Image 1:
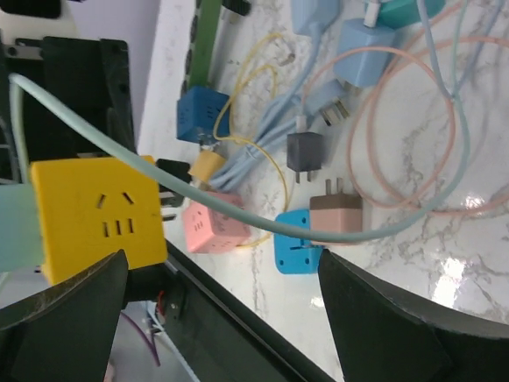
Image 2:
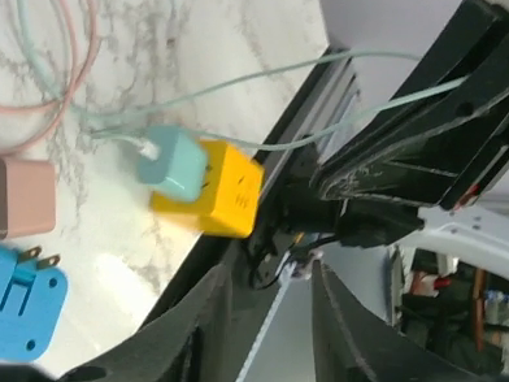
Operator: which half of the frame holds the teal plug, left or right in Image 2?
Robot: left
